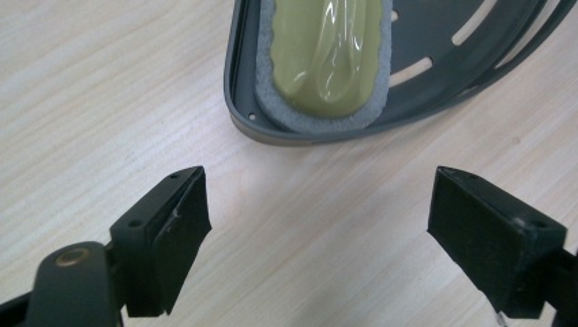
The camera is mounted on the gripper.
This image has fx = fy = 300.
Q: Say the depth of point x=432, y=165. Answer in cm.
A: 20.3 cm.
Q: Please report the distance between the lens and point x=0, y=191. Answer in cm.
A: 16.9 cm.
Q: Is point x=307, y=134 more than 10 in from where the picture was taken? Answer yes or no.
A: No.
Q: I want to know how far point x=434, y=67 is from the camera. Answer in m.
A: 0.205 m.
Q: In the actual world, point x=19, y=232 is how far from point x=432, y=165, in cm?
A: 25.9 cm.
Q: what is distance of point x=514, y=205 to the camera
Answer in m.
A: 0.072 m.
